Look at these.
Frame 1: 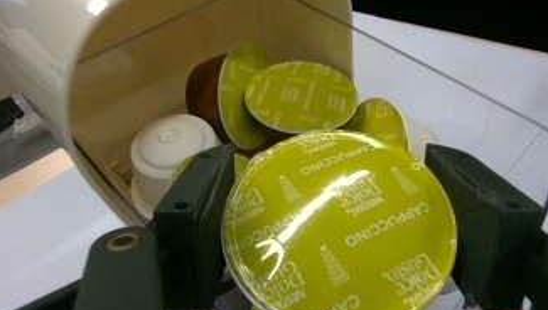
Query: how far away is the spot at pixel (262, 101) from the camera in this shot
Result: 16.7 cm
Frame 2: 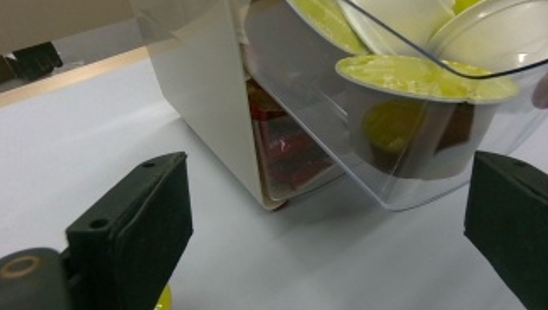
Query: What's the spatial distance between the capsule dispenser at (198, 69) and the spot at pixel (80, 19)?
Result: 158.3 cm
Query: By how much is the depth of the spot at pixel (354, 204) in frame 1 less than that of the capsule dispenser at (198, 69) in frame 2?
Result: 11.5 cm
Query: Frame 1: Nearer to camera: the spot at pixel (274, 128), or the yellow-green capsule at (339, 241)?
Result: the yellow-green capsule at (339, 241)
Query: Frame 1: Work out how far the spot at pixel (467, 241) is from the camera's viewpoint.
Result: 7.8 cm
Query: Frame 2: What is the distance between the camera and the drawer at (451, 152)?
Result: 8.9 cm
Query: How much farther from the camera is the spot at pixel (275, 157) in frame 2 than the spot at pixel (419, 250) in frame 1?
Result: 11.2 cm
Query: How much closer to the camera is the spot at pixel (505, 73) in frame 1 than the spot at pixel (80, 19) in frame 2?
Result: 111.7 cm
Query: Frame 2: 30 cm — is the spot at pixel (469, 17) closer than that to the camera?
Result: yes
